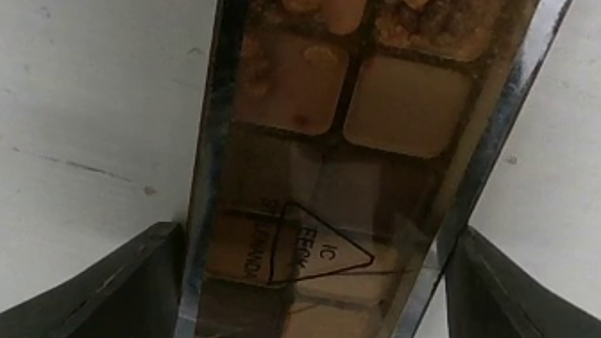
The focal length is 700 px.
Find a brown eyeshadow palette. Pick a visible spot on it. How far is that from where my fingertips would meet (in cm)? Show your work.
Where the fingertips would meet: at (314, 238), depth ≈ 14.9 cm
Brown eyeshadow palette: at (362, 133), depth ≈ 12.0 cm
Ahead = object depth − fingertip depth = 12.0 − 14.9 = -2.9 cm
Right of the fingertips ≈ 0.9 cm
Down from the fingertips ≈ -2.1 cm
Total distance = √(ahead² + right² + down²) = √((-2.9)² + 0.9² + (-2.1)²) = 3.7 cm
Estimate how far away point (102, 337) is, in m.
0.096
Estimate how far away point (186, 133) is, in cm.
13.4
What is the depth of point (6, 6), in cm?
11.8
